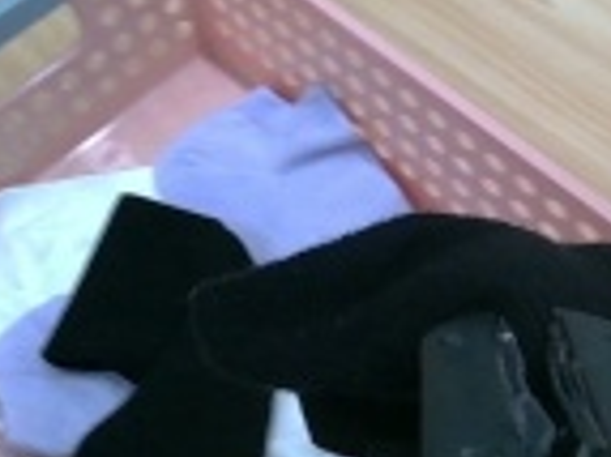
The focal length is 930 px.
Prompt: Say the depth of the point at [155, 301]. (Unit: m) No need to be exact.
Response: 0.38 metres

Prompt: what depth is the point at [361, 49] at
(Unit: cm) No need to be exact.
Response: 38 centimetres

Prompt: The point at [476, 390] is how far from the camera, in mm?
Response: 92 millimetres

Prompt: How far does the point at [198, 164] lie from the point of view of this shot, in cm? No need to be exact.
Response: 44 centimetres

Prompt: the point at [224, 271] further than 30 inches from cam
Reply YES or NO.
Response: NO

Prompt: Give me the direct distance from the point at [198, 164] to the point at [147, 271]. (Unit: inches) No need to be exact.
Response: 3 inches

